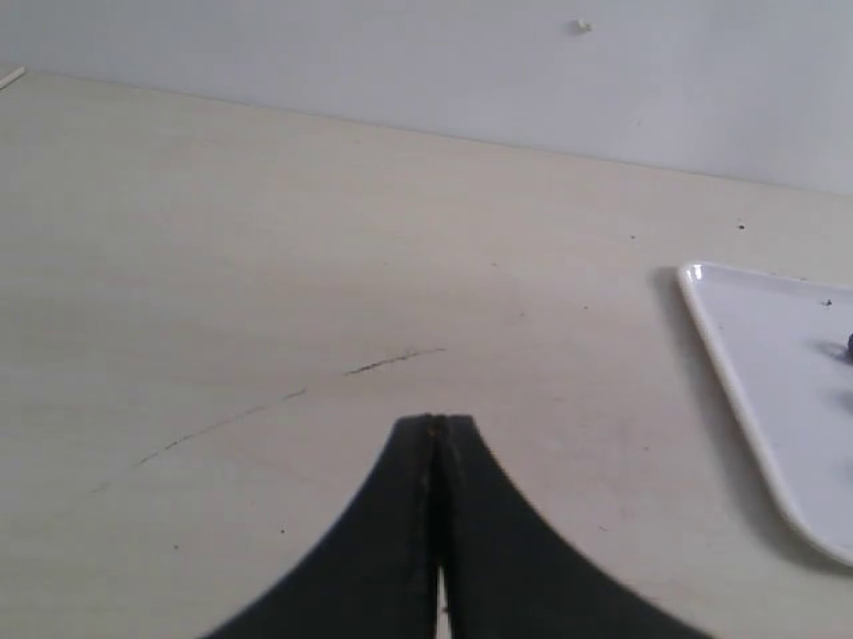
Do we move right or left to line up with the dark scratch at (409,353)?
Should be left.
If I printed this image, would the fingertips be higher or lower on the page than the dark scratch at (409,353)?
In the image, the fingertips appear lower than the dark scratch at (409,353).
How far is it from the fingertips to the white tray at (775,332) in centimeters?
Distance is 43 cm.
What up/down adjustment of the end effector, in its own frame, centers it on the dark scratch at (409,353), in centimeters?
It's 10 cm down in the gripper's frame.
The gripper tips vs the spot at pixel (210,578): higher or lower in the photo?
In the photo, the gripper tips appear higher than the spot at pixel (210,578).
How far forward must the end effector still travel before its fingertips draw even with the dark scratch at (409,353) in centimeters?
25 cm or so.
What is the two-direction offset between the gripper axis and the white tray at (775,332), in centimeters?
Move 25 cm right and 12 cm down.
